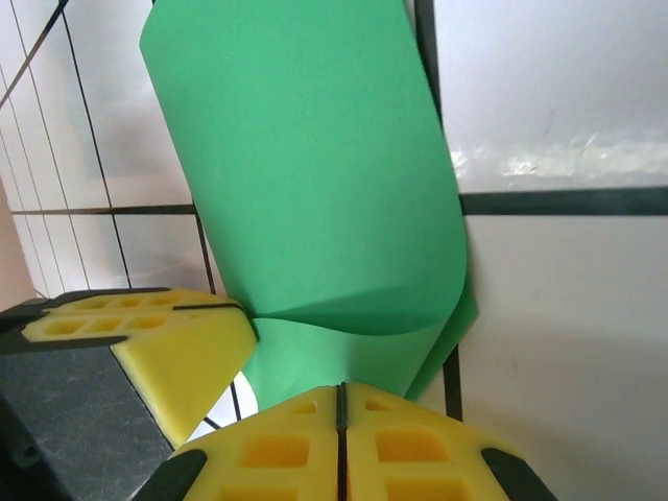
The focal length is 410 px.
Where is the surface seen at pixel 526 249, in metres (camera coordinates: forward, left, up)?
(0.068, -0.032, 0.001)

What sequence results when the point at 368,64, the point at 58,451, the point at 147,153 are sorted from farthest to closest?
the point at 147,153 → the point at 58,451 → the point at 368,64

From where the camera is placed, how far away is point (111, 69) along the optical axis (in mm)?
173

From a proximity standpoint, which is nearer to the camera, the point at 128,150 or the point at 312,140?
the point at 312,140

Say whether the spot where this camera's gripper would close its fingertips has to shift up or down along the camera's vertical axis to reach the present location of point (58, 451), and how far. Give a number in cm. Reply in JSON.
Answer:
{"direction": "down", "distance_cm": 1.8}

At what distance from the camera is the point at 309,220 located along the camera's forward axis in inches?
4.06

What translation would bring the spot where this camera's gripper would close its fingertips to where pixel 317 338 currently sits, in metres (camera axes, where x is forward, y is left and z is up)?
(0.017, 0.006, 0.012)

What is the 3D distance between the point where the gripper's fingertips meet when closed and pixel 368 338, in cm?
1.6

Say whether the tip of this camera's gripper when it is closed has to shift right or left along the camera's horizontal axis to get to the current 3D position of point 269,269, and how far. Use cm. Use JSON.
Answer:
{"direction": "left", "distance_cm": 2.1}

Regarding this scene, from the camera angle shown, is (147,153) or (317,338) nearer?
(317,338)

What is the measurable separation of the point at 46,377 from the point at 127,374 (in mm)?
20

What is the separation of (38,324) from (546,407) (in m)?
0.137

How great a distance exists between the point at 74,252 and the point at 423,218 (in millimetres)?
312

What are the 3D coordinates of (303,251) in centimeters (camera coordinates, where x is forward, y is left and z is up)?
(10.8, 0.8, 0.1)

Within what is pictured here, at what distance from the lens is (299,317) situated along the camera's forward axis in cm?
11.7

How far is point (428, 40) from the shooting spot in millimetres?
71

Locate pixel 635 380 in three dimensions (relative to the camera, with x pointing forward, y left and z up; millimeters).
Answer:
(61, -45, -19)

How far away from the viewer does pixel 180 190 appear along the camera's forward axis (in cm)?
15.4

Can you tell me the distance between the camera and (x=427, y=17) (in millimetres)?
70

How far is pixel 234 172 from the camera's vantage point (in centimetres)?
12.2

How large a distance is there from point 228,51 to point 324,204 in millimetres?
51

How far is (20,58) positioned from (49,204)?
10.8 centimetres

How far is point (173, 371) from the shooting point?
11.3cm

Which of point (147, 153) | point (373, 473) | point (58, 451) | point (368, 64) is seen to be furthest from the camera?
point (147, 153)

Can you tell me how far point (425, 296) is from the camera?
82 millimetres

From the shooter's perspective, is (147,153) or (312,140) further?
(147,153)
